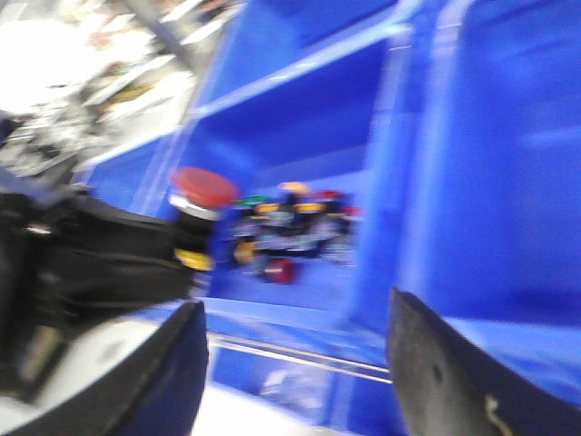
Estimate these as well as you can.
- farther item, the blue bin at x=300, y=119 vs the spot at pixel x=549, y=263: The blue bin at x=300, y=119.
- depth order the spot at pixel x=524, y=78 vs the spot at pixel x=21, y=211 - farther: The spot at pixel x=524, y=78.
- the spot at pixel x=436, y=216 distance from viewpoint: 13.1 inches.
- depth order the spot at pixel x=114, y=371 vs the spot at pixel x=459, y=208 - farther: The spot at pixel x=459, y=208.
- the spot at pixel x=533, y=84 distance from lens: 18.4 inches.
